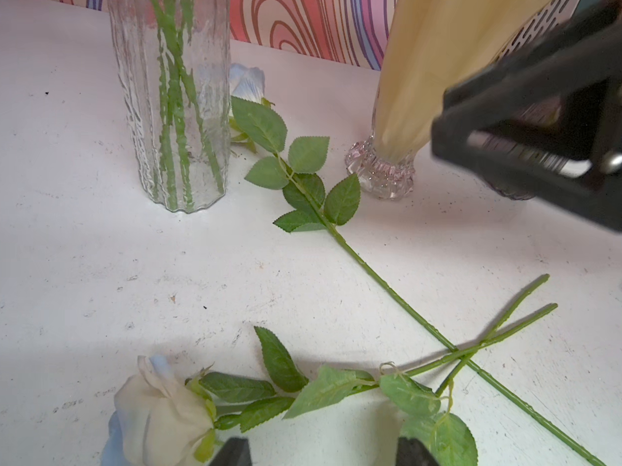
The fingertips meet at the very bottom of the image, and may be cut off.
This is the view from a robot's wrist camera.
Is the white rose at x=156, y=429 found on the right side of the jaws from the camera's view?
nope

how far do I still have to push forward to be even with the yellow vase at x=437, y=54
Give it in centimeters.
25.1 cm

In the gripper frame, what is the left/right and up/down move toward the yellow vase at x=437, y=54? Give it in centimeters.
right by 9.4 cm, up by 11.2 cm

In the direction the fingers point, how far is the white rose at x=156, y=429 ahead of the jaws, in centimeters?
5.0 cm

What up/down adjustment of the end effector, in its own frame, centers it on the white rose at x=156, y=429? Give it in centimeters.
down by 5.1 cm

